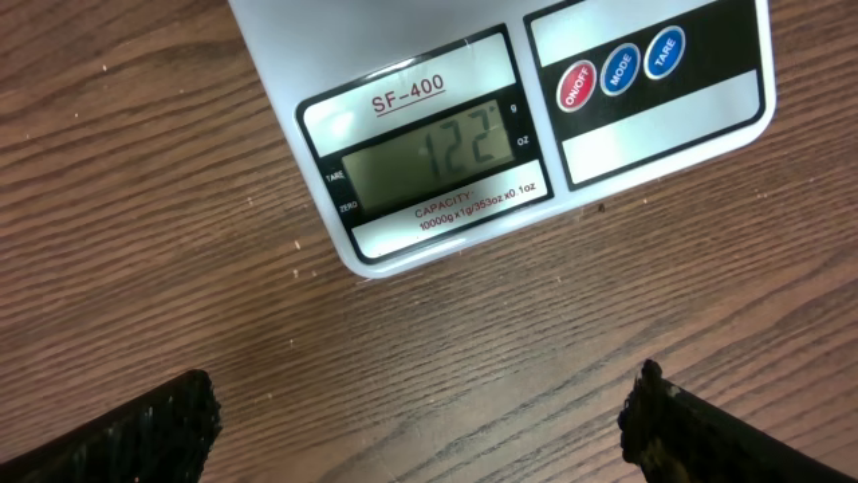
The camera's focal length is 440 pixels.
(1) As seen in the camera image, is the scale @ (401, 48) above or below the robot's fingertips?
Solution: The scale @ (401, 48) appears above the robot's fingertips in the camera image.
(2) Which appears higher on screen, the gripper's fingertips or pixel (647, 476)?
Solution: The gripper's fingertips are higher in the picture.
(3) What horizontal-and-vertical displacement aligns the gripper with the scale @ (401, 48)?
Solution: Roughly 0.8 centimetres left and 6.7 centimetres up.
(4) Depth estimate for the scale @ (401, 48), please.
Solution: The scale @ (401, 48) sits about 12.8 centimetres away.
